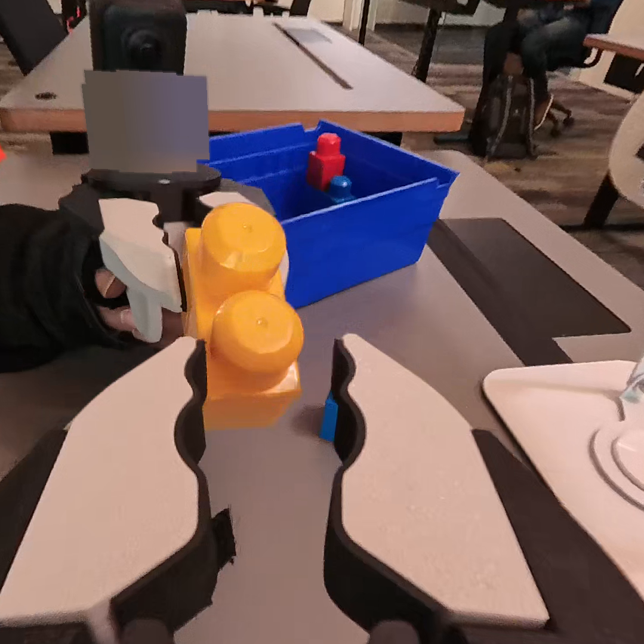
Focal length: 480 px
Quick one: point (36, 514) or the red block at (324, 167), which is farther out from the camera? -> red block at (324, 167)
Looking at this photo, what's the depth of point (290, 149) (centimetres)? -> 61.5
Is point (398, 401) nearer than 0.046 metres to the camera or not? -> Nope
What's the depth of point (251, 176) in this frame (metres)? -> 0.594
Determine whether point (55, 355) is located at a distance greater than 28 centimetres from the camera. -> Yep
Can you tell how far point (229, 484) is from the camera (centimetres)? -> 29.9
